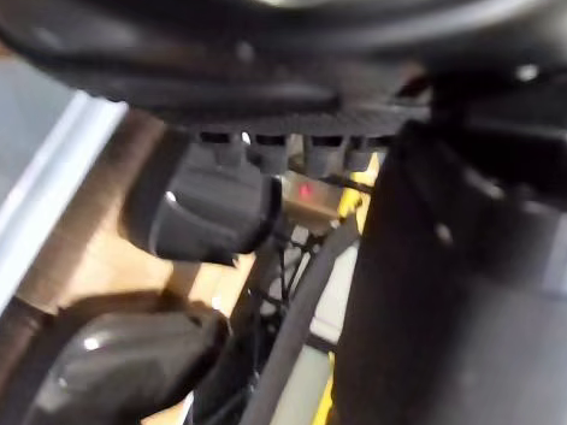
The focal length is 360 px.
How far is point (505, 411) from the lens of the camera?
0.150 feet

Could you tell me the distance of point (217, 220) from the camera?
480mm

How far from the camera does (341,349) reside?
2.60 inches

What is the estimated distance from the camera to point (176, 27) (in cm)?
4.5

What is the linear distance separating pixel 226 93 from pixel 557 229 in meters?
0.05

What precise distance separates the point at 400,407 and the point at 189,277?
461 millimetres

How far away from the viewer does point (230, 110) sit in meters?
0.06

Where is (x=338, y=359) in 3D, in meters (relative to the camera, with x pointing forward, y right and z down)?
(0.067, 0.010, 0.027)

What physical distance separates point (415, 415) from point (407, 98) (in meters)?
0.05

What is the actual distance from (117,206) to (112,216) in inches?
0.42

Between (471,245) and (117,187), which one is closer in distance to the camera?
(471,245)

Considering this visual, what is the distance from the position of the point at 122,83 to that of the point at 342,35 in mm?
33

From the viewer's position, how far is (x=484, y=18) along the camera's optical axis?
0.131 ft

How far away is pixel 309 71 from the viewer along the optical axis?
0.161 ft

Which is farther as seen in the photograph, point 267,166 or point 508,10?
point 267,166

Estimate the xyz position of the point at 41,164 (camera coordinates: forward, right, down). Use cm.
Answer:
(28.3, -18.7, -3.7)

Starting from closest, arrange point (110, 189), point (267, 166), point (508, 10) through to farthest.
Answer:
point (508, 10) → point (267, 166) → point (110, 189)

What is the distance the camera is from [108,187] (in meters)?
0.32

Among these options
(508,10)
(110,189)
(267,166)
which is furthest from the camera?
(110,189)

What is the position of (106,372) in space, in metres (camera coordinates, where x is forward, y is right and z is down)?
(0.374, -0.178, 0.162)

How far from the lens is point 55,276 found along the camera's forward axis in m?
0.31

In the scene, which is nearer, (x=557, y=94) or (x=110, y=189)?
(x=557, y=94)
